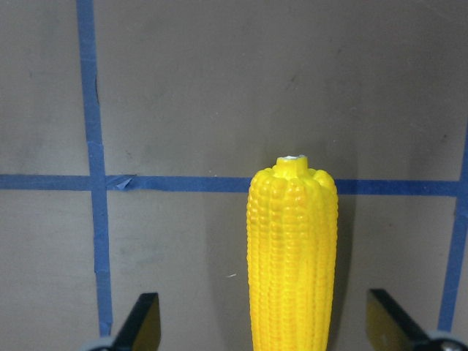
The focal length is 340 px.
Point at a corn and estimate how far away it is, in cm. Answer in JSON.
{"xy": [293, 199], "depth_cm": 17.3}
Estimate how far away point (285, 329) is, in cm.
18.8
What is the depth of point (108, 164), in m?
0.217
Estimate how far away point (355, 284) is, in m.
0.231
